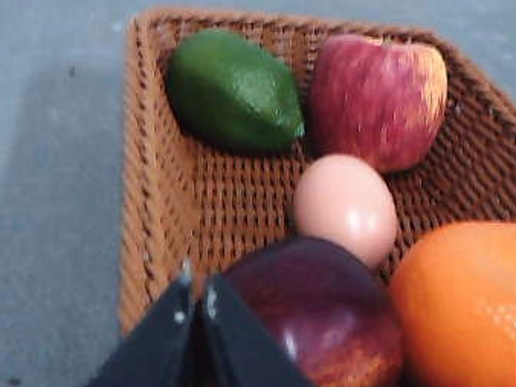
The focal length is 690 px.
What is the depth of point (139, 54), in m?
0.351
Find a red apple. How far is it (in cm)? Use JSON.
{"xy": [376, 89], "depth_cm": 33.9}
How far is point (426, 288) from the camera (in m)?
0.233
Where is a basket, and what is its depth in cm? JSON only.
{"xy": [203, 207], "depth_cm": 33.9}
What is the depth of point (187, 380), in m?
0.104
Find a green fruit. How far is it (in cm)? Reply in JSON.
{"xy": [231, 92], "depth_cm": 35.2}
